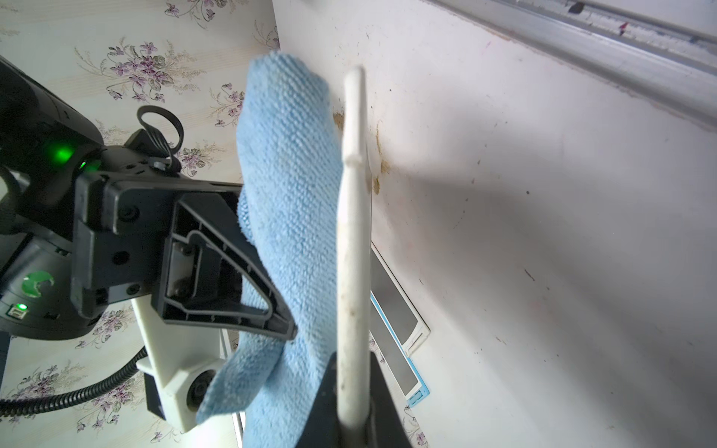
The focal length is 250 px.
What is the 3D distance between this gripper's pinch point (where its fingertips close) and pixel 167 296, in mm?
87

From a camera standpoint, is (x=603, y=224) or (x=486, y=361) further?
(x=486, y=361)

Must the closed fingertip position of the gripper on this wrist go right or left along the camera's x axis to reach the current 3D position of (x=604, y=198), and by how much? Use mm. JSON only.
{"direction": "right", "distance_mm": 130}

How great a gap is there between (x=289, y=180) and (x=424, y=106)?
0.18 metres

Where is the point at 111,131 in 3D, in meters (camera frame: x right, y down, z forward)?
(-0.564, -0.195, 0.584)

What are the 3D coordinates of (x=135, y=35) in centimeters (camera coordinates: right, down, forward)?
(-43.5, -34.6, 50.0)

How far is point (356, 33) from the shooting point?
278mm

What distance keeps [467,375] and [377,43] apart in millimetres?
372

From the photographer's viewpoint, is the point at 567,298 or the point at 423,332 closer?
the point at 567,298

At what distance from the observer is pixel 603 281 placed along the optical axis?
143 mm

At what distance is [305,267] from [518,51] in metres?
0.16

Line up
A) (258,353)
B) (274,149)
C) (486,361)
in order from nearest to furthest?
(274,149), (258,353), (486,361)

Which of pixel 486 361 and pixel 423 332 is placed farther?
pixel 423 332

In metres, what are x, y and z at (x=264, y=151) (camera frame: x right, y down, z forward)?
(-0.031, -0.023, 0.087)

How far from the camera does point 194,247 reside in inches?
4.48

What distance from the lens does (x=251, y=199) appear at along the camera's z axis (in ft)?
0.31

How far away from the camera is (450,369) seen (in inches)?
13.76

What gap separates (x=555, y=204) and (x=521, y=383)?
0.17 m

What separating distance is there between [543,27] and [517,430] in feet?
1.10

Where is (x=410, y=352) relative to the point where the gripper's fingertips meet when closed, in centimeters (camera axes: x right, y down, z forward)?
(10.3, 17.7, 36.8)

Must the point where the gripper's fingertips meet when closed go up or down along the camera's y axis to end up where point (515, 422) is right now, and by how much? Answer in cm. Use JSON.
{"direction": "down", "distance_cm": 14.6}

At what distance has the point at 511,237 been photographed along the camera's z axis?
0.19 m

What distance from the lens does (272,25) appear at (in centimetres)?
59.0

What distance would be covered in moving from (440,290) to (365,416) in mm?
263

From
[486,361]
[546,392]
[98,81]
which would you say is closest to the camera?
[546,392]

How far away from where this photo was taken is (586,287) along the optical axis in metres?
0.15

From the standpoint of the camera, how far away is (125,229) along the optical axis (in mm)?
101
